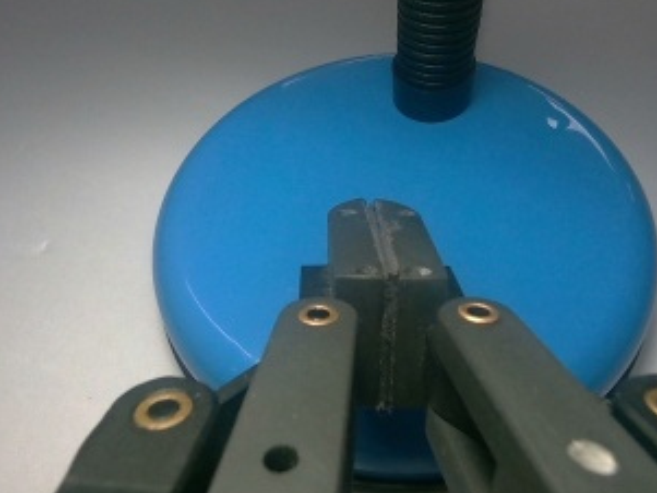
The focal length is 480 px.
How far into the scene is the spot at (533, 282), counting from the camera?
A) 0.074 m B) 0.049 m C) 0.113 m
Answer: C) 0.113 m
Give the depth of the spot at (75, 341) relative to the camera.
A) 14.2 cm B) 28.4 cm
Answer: A) 14.2 cm
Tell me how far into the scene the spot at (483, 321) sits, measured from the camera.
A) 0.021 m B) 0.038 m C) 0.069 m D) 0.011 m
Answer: C) 0.069 m
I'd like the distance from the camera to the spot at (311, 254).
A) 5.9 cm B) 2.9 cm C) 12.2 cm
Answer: C) 12.2 cm
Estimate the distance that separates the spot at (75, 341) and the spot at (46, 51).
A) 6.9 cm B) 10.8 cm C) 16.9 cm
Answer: C) 16.9 cm
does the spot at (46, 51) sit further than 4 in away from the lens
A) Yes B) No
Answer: A) Yes
